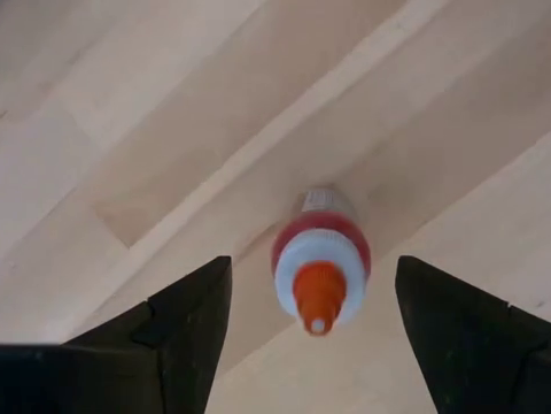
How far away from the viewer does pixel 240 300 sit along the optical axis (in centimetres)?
21.2

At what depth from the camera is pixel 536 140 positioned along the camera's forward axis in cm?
18.2

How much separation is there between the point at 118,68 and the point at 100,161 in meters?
0.051

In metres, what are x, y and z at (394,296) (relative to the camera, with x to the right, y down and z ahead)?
(0.065, 0.049, 0.202)

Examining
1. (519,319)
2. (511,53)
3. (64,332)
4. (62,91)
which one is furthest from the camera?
(64,332)

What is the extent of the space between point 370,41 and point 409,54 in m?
0.020

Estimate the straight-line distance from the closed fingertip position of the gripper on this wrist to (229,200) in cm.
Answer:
10.4

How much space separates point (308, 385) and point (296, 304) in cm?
13.3

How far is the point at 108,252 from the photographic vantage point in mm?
216

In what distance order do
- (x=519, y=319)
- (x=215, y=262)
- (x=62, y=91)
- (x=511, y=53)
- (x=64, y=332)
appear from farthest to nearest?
(x=64, y=332) > (x=62, y=91) > (x=511, y=53) > (x=215, y=262) > (x=519, y=319)

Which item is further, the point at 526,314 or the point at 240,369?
the point at 240,369

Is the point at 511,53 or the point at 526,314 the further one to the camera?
the point at 511,53

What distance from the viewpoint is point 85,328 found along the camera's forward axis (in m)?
0.226

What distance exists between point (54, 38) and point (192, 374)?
202 mm

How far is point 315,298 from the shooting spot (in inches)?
3.94

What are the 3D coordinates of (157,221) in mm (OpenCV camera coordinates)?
(-66, 8, 210)

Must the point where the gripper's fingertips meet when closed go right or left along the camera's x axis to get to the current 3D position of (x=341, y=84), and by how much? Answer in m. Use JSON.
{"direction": "right", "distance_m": 0.021}

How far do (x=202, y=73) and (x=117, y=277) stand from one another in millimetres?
126

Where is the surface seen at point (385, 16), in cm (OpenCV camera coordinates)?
(5.4, -9.3, 18.1)

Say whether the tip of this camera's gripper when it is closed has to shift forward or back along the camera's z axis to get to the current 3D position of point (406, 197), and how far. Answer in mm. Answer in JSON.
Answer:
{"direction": "forward", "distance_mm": 84}

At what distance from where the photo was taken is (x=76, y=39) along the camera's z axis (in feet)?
0.648

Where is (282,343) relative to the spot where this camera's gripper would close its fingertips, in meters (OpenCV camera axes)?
(-0.008, 0.058, 0.105)

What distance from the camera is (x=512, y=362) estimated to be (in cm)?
6.0

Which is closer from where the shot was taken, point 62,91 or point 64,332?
point 62,91

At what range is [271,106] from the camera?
193 mm

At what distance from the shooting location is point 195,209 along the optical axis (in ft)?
0.677

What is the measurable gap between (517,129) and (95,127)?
8.66 inches
